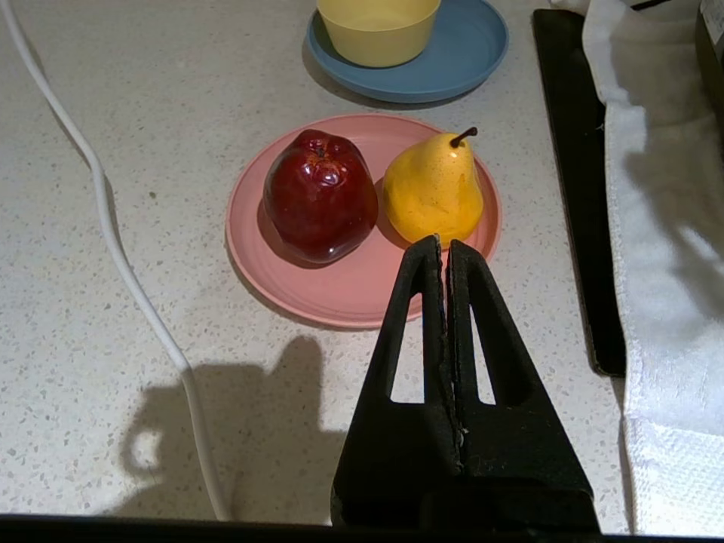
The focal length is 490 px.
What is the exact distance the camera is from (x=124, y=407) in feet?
0.95

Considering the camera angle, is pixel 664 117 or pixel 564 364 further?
pixel 664 117

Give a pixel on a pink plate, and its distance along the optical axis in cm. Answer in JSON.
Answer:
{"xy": [328, 295], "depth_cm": 32.4}

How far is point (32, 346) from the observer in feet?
1.02

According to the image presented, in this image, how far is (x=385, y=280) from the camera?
1.084 ft

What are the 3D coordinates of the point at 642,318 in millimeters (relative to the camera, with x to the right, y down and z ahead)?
(187, 31, 314)

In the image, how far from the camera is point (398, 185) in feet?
1.04

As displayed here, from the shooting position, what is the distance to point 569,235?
0.37 meters

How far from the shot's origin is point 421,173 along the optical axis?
299 millimetres

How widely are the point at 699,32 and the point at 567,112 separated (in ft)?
0.37

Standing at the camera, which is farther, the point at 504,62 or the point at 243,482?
the point at 504,62

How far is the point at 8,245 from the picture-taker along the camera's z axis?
0.35 m

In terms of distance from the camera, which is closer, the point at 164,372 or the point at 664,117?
the point at 164,372

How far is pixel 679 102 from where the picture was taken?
1.406 feet

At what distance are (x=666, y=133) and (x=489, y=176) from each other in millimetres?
173

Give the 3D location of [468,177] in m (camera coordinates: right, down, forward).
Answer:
(0.065, -0.057, 0.296)

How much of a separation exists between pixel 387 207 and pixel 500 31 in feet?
0.92

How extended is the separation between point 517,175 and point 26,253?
37.0 centimetres
